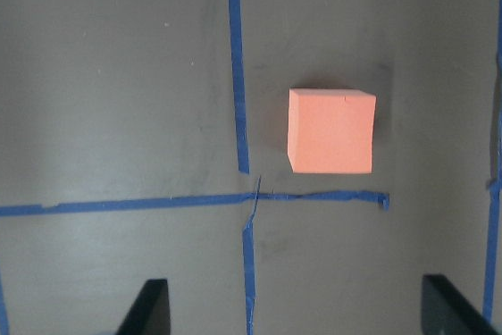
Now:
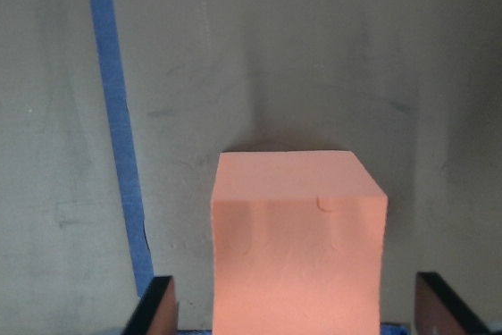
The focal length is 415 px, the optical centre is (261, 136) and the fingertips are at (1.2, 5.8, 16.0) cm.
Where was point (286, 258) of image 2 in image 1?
[327, 127]
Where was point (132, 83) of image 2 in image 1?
[246, 51]
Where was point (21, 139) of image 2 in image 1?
[186, 79]
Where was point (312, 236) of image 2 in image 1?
[339, 116]
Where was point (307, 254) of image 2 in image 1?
[336, 125]
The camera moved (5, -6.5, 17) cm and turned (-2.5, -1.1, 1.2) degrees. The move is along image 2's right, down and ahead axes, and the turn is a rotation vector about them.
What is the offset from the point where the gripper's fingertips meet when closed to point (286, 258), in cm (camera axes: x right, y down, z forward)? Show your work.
In image 1: (327, 127)
Lens distortion: small
Without the rotation = (327, 127) rotated by (2.5, 1.1, -1.2) degrees = (335, 107)
Parallax in y = 107 - 258 = -151 px
Pixels from centre = 107 - 136 = -29 px
Depth = (focal length * move down - pixels from centre * move ahead) / parallax = (415 * (-6.5) - (-29) * 17) / (-151) = (-2697.5 - (-493)) / (-151) = -2204.5 / (-151) = 14.6 cm
Right of the camera = (x - centre x) * depth / focal length = (286 - 261) * 14.6 / 415 = 0.9 cm
Down from the camera = (y - centre y) * depth / focal length = (258 - 136) * 14.6 / 415 = 4.3 cm
Offset = (right, down, depth) - fingertips = (0.9, 4.3, 14.6) - (1.2, 5.8, 16.0) = (-0.3, -1.5, -1.4) cm
Between the fingers? maybe
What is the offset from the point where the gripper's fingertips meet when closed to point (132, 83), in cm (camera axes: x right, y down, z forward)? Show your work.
In image 1: (246, 51)
Lens distortion: small
Without the rotation = (246, 51) rotated by (2.5, 1.1, -1.2) degrees = (252, 32)
Parallax in x = 252 - 132 = 120 px
Pixels from centre = 252 - 261 = -9 px
Depth = (focal length * move right - pixels from centre * move ahead) / parallax = (415 * 5 - (-9) * 17) / 120 = (2075 - (-153)) / 120 = 2228 / 120 = 18.6 cm
Right of the camera = (x - centre x) * depth / focal length = (132 - 261) * 18.6 / 415 = -5.8 cm
Down from the camera = (y - centre y) * depth / focal length = (83 - 136) * 18.6 / 415 = -2.4 cm
Offset = (right, down, depth) - fingertips = (-5.8, -2.4, 18.6) - (1.2, 5.8, 16.0) = (-7.0, -8.2, 2.6) cm
Between the fingers? no
